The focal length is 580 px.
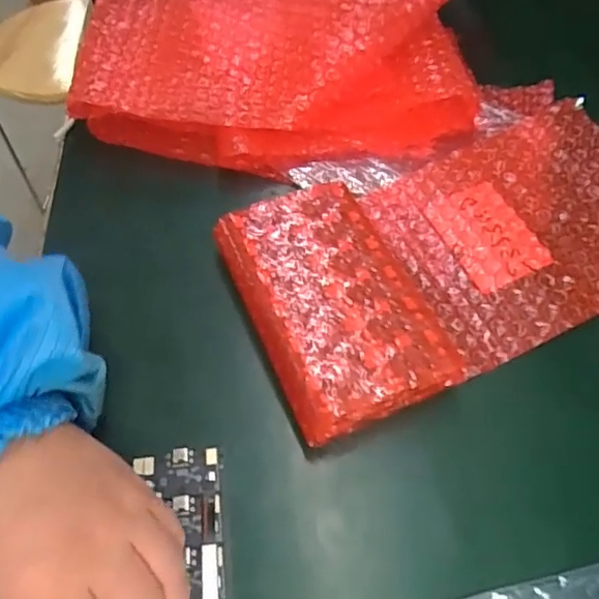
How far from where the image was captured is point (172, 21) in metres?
0.424

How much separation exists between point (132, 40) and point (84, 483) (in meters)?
0.326

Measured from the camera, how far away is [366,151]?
0.404 metres

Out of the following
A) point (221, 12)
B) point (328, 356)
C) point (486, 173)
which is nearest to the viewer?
point (328, 356)

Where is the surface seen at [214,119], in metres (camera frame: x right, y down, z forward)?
(-0.059, -0.126, 0.391)

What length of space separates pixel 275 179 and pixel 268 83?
6.9 cm

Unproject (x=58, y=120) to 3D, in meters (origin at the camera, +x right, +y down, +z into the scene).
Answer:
(-0.446, -0.332, 1.037)

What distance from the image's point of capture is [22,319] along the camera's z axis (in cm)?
22.8

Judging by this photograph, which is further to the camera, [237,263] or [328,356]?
[237,263]

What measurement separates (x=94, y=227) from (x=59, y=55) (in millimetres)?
954

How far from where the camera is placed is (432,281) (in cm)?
35.4

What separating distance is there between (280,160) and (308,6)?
0.118 m

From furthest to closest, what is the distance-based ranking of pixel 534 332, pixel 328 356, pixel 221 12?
pixel 221 12 → pixel 534 332 → pixel 328 356

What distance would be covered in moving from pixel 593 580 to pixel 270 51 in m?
0.362

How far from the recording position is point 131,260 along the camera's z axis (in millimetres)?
358

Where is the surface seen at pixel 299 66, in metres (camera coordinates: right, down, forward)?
(0.000, -0.163, 0.388)

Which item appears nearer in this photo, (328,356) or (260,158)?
(328,356)

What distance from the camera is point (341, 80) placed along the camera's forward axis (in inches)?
15.31

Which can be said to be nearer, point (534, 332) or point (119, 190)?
point (534, 332)

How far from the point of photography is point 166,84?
15.72 inches

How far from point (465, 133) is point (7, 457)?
339 millimetres

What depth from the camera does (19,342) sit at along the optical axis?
0.232 metres

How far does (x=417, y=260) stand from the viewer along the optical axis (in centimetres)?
36.1
